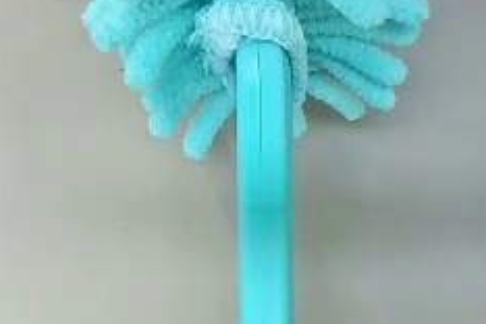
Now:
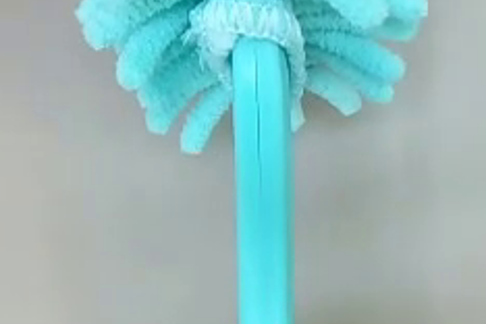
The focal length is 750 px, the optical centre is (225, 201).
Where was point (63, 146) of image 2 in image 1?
out of view
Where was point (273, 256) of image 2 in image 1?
moved
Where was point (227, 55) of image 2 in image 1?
moved
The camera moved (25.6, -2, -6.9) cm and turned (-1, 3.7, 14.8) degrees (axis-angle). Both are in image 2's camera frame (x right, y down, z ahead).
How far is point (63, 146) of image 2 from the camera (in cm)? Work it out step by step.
Match in image 1: out of view, so can't triangulate
Estimated depth ≈ 26.7 cm
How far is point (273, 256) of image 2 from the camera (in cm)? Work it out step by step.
Match in image 1: it moved, so can't triangulate
Estimated depth ≈ 12.4 cm
